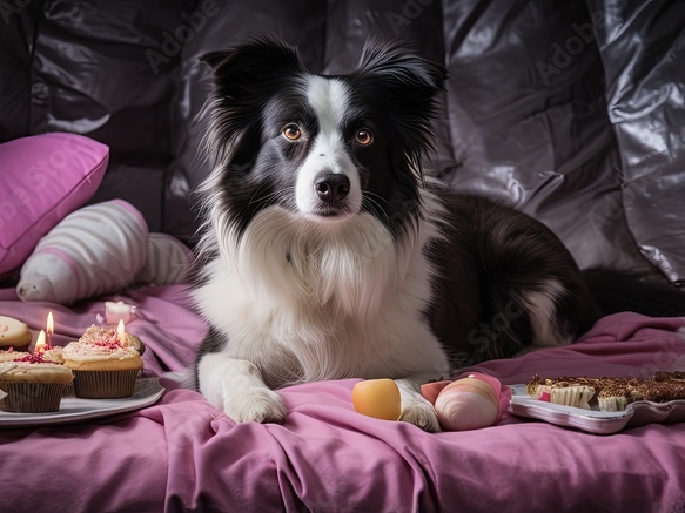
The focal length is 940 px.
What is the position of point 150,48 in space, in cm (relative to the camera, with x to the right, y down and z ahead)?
(-82, -89, 401)

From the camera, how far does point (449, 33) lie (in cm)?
400

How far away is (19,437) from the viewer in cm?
176

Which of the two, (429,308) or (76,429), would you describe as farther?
(429,308)

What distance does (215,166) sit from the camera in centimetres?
248

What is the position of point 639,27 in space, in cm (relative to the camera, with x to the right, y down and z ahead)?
(121, -93, 382)

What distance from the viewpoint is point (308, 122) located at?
2.22m

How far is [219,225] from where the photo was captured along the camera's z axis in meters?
2.43

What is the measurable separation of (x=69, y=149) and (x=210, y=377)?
166 cm

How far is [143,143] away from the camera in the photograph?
4.02 metres

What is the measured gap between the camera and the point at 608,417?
1.81 meters

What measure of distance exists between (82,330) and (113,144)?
4.27ft

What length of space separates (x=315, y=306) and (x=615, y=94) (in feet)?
6.73

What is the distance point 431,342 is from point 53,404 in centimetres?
101

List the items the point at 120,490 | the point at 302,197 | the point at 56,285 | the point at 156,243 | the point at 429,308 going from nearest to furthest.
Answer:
the point at 120,490 < the point at 302,197 < the point at 429,308 < the point at 56,285 < the point at 156,243

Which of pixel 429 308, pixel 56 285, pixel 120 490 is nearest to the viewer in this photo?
pixel 120 490

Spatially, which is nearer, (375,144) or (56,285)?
(375,144)

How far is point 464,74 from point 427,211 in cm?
160

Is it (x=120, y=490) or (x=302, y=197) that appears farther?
(x=302, y=197)

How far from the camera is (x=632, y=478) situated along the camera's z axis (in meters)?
1.69

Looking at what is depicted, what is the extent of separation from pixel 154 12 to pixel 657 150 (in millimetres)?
2168

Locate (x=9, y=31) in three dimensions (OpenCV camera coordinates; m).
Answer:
(-1.38, -0.93, 3.88)

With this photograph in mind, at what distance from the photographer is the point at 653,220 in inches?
143
